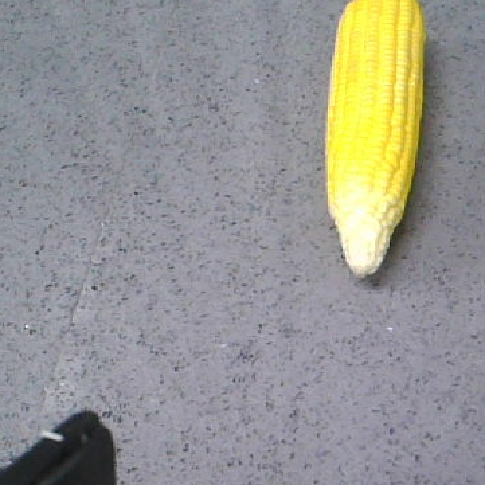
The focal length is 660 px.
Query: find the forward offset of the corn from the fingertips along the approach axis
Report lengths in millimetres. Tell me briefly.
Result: Roughly 246 mm.
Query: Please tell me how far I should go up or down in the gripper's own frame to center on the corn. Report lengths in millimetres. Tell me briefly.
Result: Approximately 43 mm up.
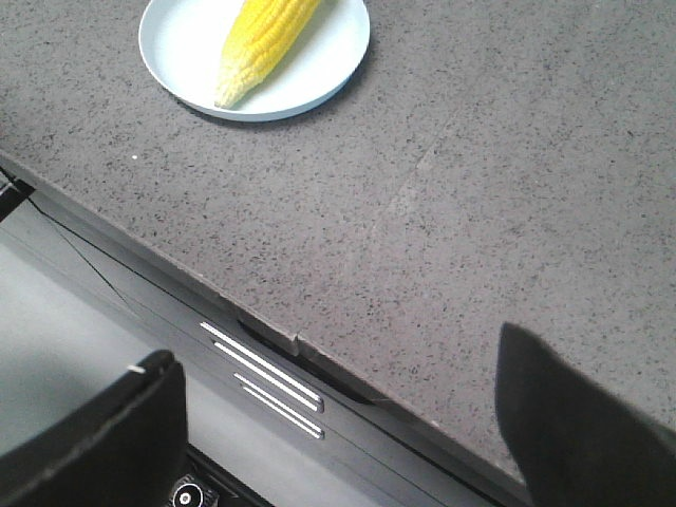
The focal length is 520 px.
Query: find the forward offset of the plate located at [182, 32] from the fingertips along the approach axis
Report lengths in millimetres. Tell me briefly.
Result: Roughly 371 mm.
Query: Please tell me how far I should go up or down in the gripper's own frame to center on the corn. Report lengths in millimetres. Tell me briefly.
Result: Approximately 82 mm up.
